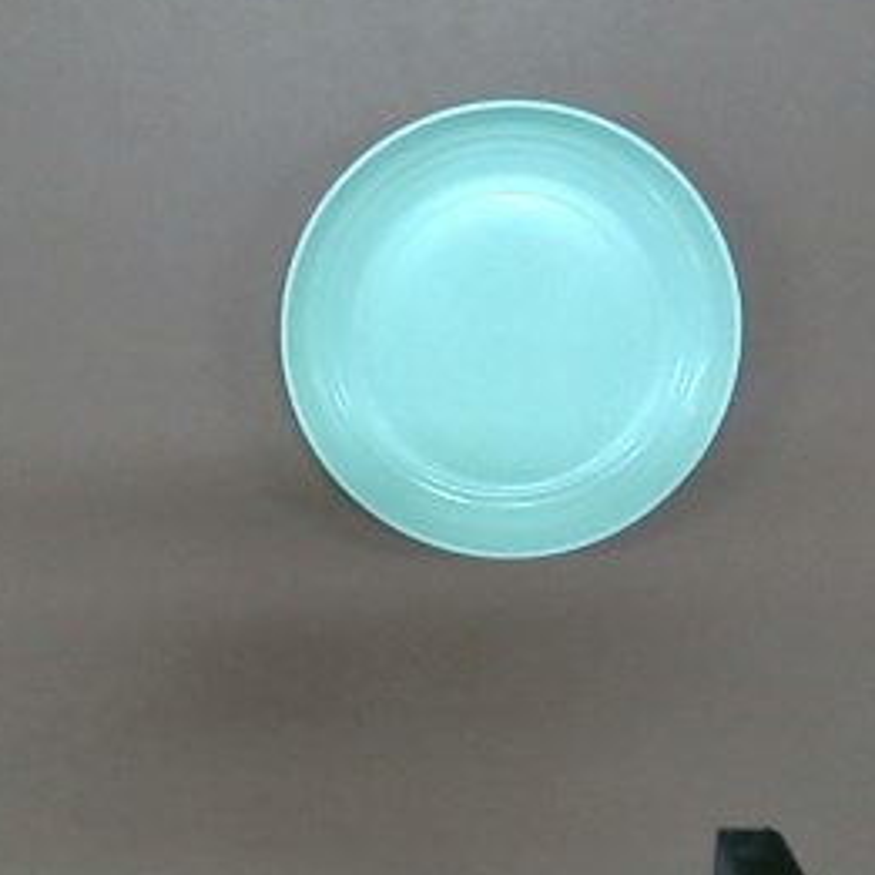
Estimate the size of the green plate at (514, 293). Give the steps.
True size ≈ 19.5 cm
Edge pixels: (283, 328), (739, 328)
Size in the image = 739 - 283 = 456 px
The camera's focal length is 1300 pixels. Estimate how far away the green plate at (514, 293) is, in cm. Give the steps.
Distance from the camera = focal length × true size / size in the image = 1300 × 19.5 / 456 = 55.6 cm
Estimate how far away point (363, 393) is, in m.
0.576
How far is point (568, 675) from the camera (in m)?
0.604
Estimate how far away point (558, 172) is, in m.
0.565
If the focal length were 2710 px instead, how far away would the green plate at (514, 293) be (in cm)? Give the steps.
Distance from the camera = focal length × true size / size in the image = 2710 × 19.5 / 456 = 115.9 cm
